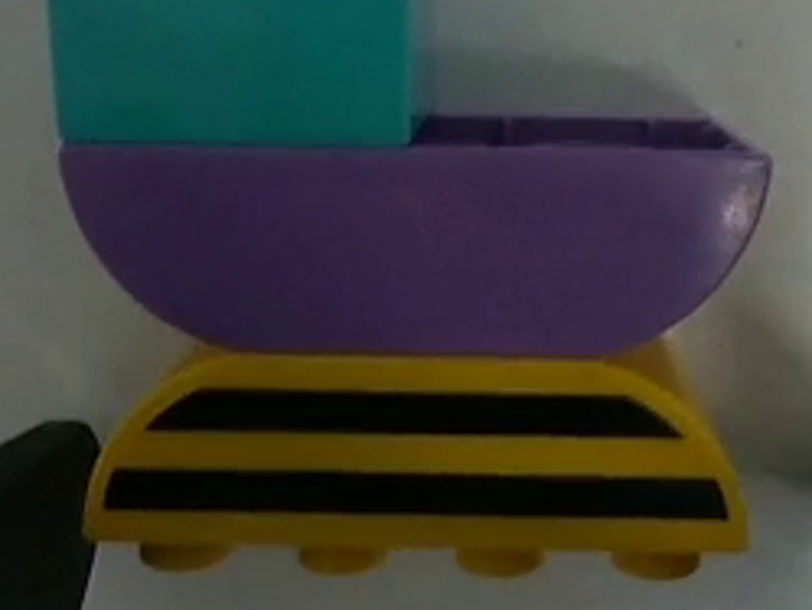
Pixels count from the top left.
### Between the claim that the curved purple brick at <503, 233> is further left than the teal brick at <197, 30> and the claim that the teal brick at <197, 30> is further left than the curved purple brick at <503, 233>, which is correct, the first claim or the second claim?
A) the first claim B) the second claim
B) the second claim

### Trimming a strip off just one side edge, which side, right or left, would you crop to cut out the teal brick at <197, 30> but keep the curved purple brick at <503, 233>?
A) left B) right
A) left

